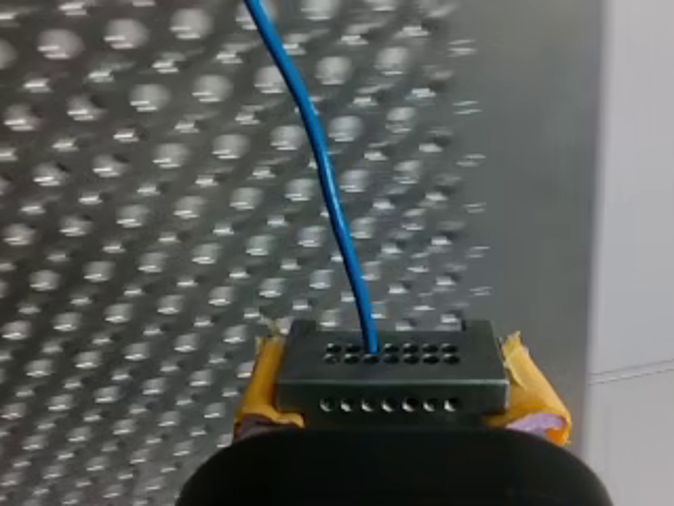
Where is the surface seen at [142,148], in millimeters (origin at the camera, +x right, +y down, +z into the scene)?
(-65, -35, 218)

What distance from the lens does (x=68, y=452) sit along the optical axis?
291 millimetres

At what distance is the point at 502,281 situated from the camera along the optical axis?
257 millimetres

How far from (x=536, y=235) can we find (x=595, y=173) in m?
0.032

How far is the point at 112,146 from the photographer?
217 millimetres

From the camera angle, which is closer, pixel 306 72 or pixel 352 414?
pixel 352 414

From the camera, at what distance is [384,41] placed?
204mm

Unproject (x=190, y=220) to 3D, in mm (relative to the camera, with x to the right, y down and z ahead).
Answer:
(-52, -12, 233)

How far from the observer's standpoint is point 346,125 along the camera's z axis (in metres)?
0.218

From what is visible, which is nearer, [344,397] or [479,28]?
[344,397]

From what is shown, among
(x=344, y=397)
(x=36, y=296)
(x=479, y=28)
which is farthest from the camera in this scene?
(x=36, y=296)

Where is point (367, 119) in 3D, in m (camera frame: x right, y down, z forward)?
(0.010, -0.046, 0.217)

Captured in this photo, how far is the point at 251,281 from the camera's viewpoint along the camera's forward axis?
0.816 feet

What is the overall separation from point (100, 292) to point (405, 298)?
0.387 ft

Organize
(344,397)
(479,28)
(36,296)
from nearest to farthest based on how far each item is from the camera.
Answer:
1. (344,397)
2. (479,28)
3. (36,296)

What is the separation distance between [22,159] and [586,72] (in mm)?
190

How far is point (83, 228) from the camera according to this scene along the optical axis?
232 millimetres

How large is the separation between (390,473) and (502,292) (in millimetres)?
194

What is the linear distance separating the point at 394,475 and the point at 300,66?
158 mm

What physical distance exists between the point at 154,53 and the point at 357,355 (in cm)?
13.1

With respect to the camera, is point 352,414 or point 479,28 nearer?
point 352,414

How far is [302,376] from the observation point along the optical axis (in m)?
0.112

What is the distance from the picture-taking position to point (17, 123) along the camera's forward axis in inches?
8.30
